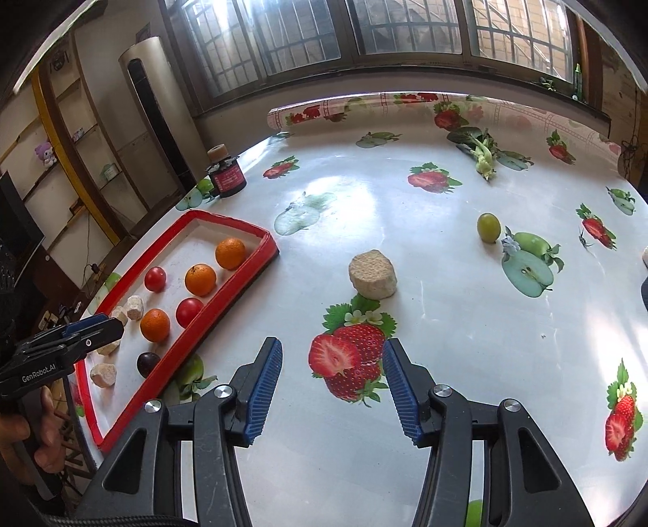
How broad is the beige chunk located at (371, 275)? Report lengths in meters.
Probably around 0.034 m.

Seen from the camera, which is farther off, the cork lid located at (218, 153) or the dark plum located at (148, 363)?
My answer is the cork lid.

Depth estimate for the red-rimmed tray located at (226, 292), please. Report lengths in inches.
Approximately 8.4 in.

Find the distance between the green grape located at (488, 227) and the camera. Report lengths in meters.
0.200 m.

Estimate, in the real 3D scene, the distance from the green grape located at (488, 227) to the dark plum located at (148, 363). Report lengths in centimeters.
My estimate is 34.8 cm.

